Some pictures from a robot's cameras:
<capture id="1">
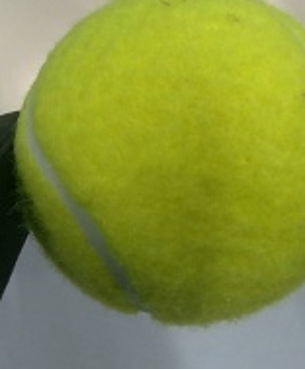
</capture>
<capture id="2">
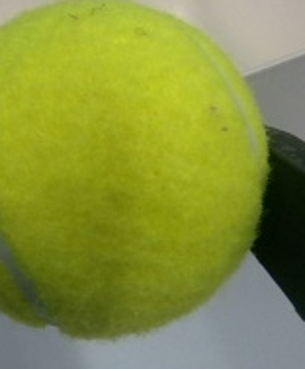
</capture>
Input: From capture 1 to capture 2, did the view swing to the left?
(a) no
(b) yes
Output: (a) no
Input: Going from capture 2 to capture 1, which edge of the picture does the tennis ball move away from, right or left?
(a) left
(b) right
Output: (a) left
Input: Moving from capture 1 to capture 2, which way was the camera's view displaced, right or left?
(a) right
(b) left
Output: (a) right
